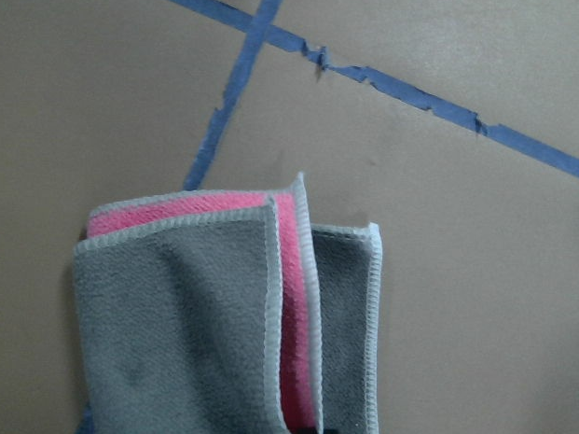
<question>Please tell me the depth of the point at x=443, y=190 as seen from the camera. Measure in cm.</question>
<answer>Roughly 23 cm.</answer>
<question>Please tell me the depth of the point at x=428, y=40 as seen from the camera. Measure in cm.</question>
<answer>Roughly 24 cm.</answer>
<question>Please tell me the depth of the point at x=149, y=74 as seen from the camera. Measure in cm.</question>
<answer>Roughly 22 cm.</answer>
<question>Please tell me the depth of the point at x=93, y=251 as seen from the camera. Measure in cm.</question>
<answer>Roughly 19 cm.</answer>
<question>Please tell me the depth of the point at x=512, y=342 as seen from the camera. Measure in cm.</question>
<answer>Roughly 23 cm.</answer>
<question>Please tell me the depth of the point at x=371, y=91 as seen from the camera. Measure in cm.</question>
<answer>Roughly 23 cm.</answer>
